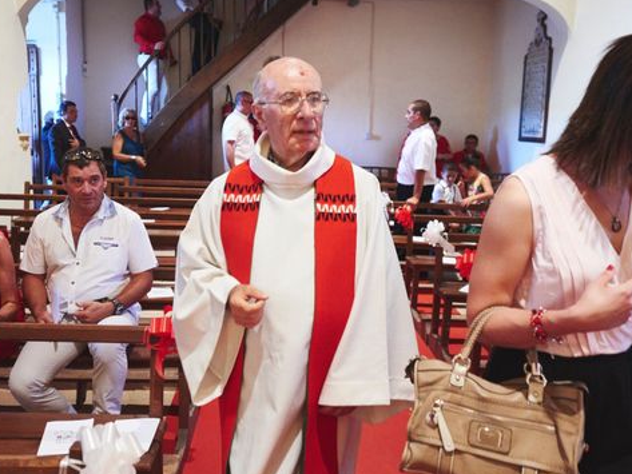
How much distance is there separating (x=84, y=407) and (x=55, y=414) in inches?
51.7

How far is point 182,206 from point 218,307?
516cm

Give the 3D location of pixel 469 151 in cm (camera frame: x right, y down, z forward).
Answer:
(252, -141, 1007)

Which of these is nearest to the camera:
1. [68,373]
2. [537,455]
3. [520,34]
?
[537,455]

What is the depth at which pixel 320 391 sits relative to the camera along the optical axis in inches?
68.5

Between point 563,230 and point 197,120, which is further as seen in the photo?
point 197,120

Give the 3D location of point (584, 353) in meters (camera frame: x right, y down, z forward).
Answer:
(0.59, 0.25, 1.37)

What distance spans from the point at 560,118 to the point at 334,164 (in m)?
6.28

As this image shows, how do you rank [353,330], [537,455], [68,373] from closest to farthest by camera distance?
[537,455]
[353,330]
[68,373]

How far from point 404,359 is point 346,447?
336 mm

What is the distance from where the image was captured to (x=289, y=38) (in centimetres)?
1042

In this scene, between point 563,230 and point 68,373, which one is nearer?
point 563,230

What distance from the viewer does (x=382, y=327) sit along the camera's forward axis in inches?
67.4

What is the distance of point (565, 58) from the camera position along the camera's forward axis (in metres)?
7.24

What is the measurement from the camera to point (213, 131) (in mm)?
10500

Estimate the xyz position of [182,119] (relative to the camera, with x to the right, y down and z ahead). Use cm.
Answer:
(-226, -199, 1005)

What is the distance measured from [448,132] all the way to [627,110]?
1012 centimetres

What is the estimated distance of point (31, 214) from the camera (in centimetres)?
489

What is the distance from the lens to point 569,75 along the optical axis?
282 inches

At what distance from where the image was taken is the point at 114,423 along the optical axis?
1736mm

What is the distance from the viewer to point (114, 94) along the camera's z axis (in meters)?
11.1

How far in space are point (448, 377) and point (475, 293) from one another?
0.68 feet
